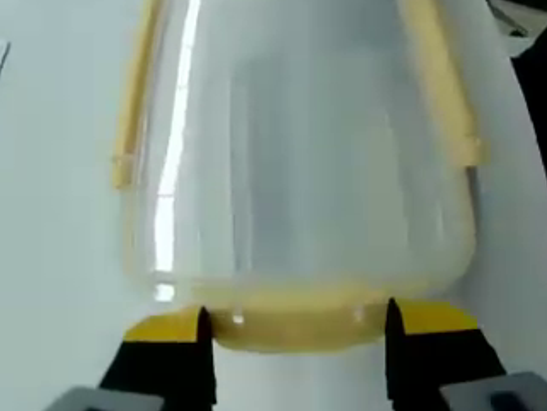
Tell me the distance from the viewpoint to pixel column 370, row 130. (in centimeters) 22.0 cm
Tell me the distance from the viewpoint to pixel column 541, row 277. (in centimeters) 21.9 cm
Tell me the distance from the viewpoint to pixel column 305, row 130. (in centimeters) 22.7 cm
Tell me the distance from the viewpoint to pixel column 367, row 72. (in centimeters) 22.0 cm
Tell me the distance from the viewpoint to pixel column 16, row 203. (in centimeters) 27.9 cm
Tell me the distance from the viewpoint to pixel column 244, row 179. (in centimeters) 23.2 cm
